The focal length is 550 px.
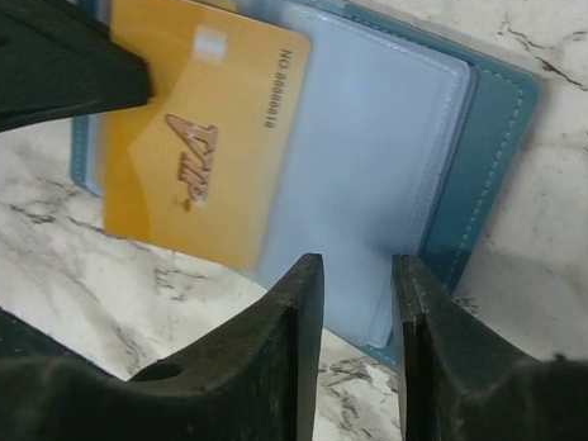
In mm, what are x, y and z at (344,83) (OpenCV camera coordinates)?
(14, -39, 154)

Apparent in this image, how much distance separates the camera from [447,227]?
0.15 metres

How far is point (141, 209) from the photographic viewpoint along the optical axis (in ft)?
0.65

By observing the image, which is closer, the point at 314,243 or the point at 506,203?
the point at 506,203

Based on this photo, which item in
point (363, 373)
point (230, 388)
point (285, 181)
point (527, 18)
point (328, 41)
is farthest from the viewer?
point (363, 373)

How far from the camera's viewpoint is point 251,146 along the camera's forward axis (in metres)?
0.17

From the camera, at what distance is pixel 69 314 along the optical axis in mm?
285

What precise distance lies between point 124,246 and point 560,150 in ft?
0.59

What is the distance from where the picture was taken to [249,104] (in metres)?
0.17

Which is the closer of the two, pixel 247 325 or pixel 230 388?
pixel 230 388

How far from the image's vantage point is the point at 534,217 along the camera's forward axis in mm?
142

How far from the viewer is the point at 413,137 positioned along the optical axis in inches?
5.84

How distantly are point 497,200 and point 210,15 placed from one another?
98 millimetres

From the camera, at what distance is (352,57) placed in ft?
0.49

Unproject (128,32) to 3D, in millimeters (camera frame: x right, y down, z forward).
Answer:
(-48, -56, 171)

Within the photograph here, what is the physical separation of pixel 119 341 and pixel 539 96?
21.6cm

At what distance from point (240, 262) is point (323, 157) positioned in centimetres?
5.2

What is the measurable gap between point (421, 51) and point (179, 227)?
0.332 ft

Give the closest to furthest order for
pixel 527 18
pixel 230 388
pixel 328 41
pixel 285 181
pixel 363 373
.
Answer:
pixel 230 388 → pixel 527 18 → pixel 328 41 → pixel 285 181 → pixel 363 373

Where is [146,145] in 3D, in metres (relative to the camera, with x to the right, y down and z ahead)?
(-0.046, -0.025, 0.185)

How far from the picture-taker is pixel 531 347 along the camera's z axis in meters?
0.16

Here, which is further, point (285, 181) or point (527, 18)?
point (285, 181)

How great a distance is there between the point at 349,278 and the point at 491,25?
87mm
